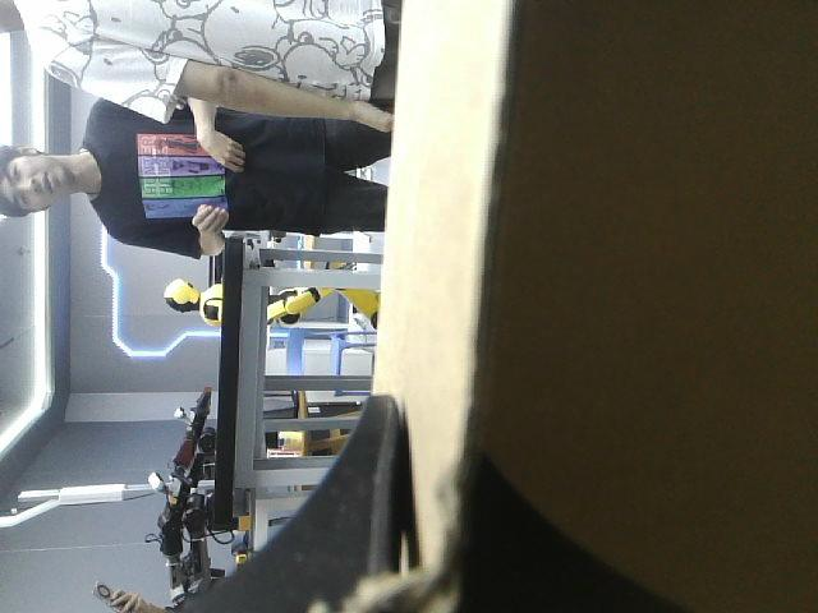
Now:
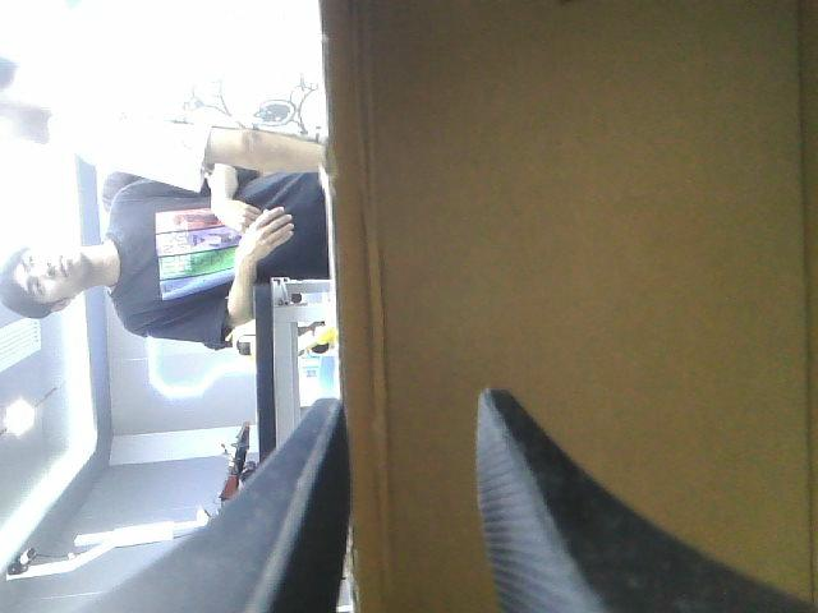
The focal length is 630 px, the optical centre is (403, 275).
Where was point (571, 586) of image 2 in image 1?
on the gripper
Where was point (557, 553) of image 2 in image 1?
on the gripper
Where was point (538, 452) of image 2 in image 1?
on the gripper
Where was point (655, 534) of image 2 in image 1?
on the gripper
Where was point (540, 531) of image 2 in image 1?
on the gripper
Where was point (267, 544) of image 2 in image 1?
on the gripper
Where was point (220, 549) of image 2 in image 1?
on the gripper
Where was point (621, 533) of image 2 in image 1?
on the gripper
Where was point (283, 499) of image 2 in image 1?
on the gripper
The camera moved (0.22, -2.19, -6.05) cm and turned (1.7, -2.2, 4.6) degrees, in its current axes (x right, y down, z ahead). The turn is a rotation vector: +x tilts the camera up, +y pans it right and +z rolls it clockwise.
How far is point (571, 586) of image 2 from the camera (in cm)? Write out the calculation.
Same point in image 1: it moves with the camera, so can't triangulate
Depth by eye ≈ 6.1 cm
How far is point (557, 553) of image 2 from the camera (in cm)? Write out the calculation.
Same point in image 1: it moves with the camera, so can't triangulate
Depth by eye ≈ 6.8 cm
